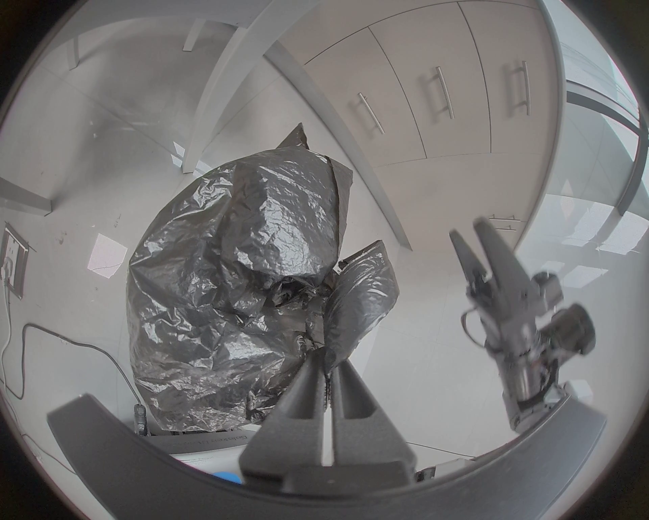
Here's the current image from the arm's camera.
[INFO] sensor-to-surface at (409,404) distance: 78 centimetres
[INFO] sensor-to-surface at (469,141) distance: 37 centimetres
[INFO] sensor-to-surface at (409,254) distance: 123 centimetres
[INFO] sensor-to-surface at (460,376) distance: 70 centimetres
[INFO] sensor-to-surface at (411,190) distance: 69 centimetres
